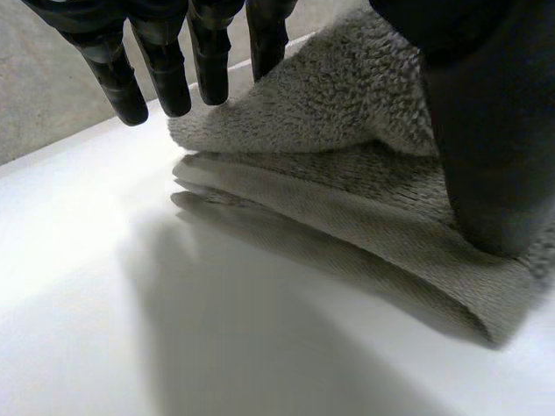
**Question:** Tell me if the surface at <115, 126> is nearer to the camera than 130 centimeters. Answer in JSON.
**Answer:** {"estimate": true}

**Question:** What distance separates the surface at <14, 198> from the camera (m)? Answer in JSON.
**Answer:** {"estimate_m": 0.359}

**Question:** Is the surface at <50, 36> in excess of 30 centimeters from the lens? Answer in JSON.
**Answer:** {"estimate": true}

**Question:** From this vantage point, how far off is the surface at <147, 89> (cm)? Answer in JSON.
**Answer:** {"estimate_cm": 67.9}

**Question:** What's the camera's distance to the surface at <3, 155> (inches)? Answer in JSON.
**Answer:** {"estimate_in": 23.0}

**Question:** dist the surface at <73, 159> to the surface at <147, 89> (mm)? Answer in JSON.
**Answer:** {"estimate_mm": 299}

